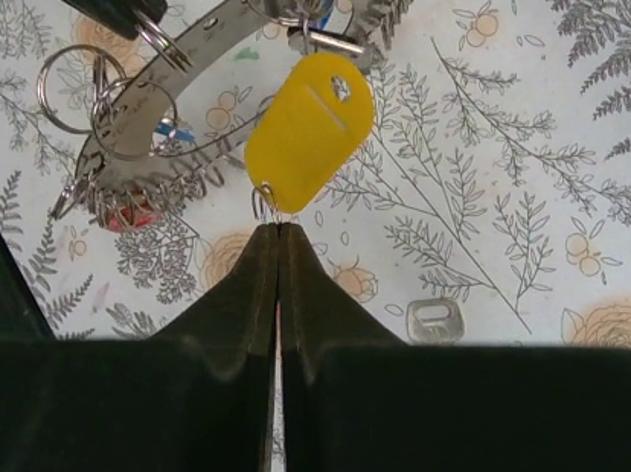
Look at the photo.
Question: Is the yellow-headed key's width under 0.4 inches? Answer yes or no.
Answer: no

